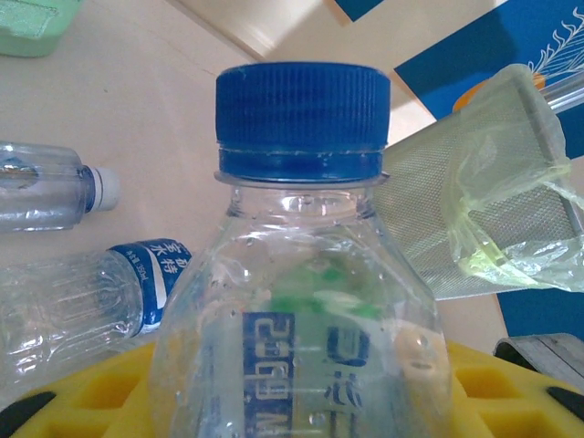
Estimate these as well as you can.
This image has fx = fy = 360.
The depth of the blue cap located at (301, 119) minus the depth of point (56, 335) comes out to -11 cm.
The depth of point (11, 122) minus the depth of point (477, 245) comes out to -13 cm.
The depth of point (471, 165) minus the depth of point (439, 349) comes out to 29 cm.
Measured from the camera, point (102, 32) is 33 cm away.
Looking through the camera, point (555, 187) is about 32 cm away.
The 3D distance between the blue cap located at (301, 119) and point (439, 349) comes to 5 cm.
